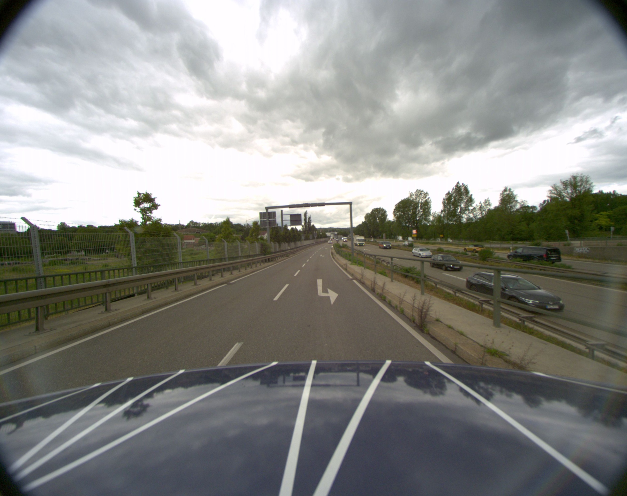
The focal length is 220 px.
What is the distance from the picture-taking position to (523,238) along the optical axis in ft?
182

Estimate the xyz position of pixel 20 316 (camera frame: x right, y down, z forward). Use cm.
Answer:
(-509, 115, 381)

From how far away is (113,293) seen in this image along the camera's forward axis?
5553 millimetres

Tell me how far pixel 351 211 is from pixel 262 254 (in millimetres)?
13042

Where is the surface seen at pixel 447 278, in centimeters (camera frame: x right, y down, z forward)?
(1110, 236, 1842)

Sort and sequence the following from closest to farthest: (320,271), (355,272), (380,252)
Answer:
1. (355,272)
2. (320,271)
3. (380,252)

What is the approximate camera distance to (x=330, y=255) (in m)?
34.8

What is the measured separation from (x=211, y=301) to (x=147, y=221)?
18.3 feet

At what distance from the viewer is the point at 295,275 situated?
13710 millimetres

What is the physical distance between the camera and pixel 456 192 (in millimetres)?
70870

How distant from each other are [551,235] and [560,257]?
33.8 m

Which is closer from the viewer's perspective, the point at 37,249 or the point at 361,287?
the point at 37,249

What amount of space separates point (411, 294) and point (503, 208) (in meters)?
65.8

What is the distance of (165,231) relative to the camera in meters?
10.5

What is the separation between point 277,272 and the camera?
15643 millimetres

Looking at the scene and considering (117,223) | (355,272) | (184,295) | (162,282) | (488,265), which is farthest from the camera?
(488,265)

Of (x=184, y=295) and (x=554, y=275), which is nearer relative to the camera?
(x=184, y=295)

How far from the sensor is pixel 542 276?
1841cm

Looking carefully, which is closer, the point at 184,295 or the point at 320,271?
the point at 184,295

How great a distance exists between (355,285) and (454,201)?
75019mm

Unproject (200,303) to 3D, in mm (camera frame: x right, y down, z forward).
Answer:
(-3770, 1755, 7269)

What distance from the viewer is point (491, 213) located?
63626 mm

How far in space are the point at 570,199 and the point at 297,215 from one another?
171 feet
